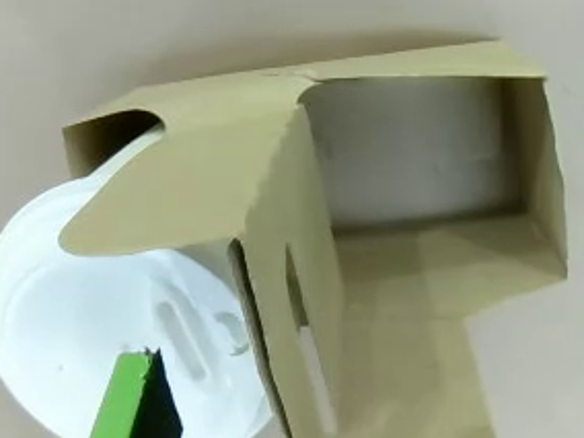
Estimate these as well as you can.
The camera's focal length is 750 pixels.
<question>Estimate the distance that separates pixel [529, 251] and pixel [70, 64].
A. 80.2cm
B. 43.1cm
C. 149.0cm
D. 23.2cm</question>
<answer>D.</answer>
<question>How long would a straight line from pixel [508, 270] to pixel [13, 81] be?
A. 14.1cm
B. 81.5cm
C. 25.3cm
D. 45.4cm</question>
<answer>C.</answer>
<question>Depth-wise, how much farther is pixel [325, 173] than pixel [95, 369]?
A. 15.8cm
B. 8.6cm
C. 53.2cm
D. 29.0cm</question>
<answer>A.</answer>
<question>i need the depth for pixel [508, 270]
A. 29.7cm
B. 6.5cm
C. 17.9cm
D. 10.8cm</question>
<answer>A.</answer>
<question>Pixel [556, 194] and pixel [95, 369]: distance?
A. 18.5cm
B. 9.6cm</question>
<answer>A.</answer>
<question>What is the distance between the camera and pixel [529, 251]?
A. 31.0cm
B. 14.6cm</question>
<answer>A.</answer>
